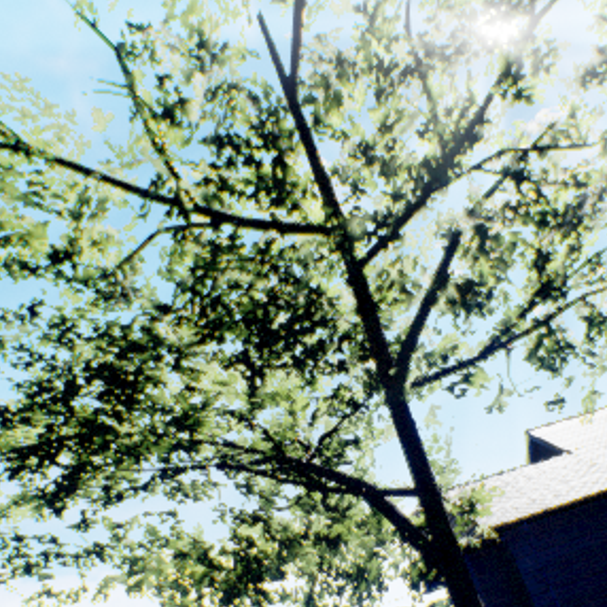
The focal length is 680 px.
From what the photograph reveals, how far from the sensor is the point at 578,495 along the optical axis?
19510 mm

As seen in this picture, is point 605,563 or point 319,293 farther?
point 605,563

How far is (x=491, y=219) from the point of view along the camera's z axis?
9522mm

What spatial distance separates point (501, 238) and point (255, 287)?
3.86 metres

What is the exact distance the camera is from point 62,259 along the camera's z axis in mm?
10226

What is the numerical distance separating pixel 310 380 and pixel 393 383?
2.10 meters

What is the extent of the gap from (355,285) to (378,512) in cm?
513

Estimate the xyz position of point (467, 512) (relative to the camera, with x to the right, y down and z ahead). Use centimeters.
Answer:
(324, 408, 1250)

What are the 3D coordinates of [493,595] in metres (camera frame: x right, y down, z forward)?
(5.65, 8.60, 18.40)

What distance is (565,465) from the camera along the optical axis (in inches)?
868

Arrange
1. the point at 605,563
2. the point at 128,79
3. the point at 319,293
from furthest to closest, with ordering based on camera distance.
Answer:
1. the point at 605,563
2. the point at 319,293
3. the point at 128,79

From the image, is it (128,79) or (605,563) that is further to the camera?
(605,563)

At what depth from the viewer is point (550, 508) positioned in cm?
1919

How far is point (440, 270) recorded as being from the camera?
11.3 meters

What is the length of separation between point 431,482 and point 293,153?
17.8 ft

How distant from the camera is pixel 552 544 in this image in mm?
18746

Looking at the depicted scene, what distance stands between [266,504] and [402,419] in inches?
253

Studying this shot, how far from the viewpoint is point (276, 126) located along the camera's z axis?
32.8 ft

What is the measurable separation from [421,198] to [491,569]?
43.9 ft

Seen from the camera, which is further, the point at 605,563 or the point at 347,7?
the point at 605,563

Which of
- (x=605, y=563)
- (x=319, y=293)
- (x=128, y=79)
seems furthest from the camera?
(x=605, y=563)

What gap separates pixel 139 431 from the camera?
11385mm

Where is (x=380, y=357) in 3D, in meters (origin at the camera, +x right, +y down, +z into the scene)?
(1.25, 0.90, 10.62)
